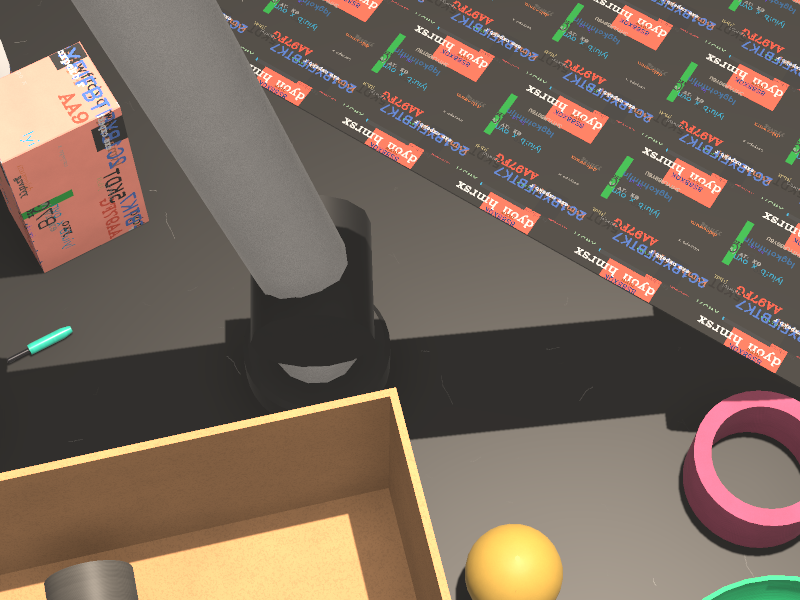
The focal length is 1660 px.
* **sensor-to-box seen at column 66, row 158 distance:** 115.5cm
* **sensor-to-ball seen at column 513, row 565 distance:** 109.6cm
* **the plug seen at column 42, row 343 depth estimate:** 122.8cm
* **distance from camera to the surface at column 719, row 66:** 226.0cm
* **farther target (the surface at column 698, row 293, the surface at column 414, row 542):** the surface at column 698, row 293
